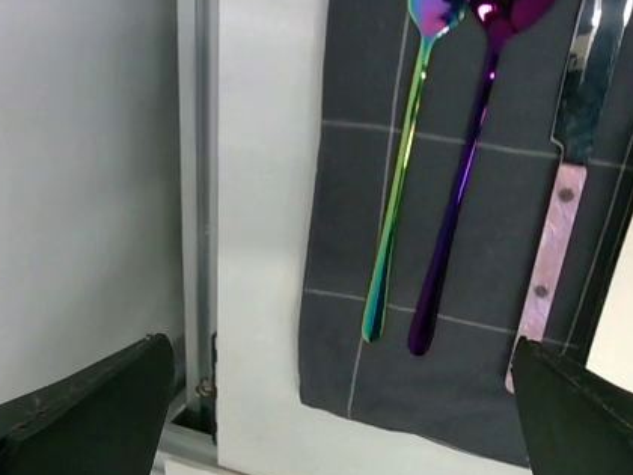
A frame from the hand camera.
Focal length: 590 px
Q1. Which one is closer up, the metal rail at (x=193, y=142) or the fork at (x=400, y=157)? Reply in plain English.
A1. Comparing the metal rail at (x=193, y=142) with the fork at (x=400, y=157), the nearer to the camera is the fork.

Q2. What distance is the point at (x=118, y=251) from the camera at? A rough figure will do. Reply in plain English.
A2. The point at (x=118, y=251) has a depth from the camera of 411 mm.

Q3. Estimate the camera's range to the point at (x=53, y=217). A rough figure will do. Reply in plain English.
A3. The estimated depth of the point at (x=53, y=217) from the camera is 353 mm.

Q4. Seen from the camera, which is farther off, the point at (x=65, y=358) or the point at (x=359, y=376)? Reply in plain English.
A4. Of the point at (x=65, y=358) and the point at (x=359, y=376), the one sitting further away is the point at (x=65, y=358).

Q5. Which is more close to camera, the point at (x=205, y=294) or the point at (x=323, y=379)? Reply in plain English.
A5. Out of the point at (x=205, y=294) and the point at (x=323, y=379), closest to the camera is the point at (x=323, y=379).

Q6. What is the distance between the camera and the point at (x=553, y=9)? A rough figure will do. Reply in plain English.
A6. The point at (x=553, y=9) has a depth from the camera of 225 mm.

